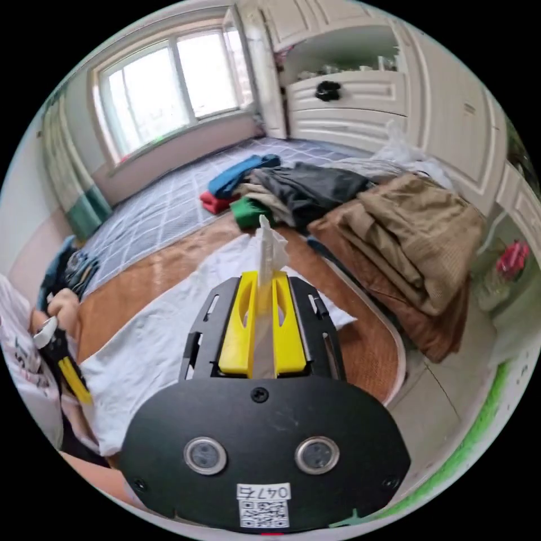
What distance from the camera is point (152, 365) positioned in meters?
0.24

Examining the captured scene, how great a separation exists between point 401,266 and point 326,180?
303 millimetres

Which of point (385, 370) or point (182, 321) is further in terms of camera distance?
point (182, 321)

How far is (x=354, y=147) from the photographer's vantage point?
2.269ft

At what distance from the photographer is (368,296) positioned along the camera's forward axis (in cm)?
26.8

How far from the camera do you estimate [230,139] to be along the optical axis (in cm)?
137.2

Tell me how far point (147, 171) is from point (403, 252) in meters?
2.09

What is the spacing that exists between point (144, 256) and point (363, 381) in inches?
28.44

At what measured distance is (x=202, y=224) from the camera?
52.2 centimetres

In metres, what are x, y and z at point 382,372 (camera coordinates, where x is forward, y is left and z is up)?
(0.194, -0.184, -0.161)

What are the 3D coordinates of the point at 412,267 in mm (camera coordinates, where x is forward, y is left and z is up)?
(166, -192, 10)

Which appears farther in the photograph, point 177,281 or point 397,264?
point 177,281

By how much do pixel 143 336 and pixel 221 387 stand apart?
0.39m

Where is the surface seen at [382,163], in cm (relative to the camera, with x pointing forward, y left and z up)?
(40.7, -40.3, 40.8)

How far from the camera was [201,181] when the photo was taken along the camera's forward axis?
86.5 centimetres

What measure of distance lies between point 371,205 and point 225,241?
369mm

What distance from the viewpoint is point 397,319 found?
0.743ft

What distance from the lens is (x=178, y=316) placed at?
1.020 feet

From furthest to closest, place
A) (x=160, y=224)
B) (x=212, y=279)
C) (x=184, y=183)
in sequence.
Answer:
(x=184, y=183), (x=160, y=224), (x=212, y=279)

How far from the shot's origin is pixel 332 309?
269mm

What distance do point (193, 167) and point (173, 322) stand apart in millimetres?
1579

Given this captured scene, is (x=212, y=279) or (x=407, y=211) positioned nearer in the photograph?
(x=407, y=211)

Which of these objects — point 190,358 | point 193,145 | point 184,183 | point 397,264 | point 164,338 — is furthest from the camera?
point 193,145
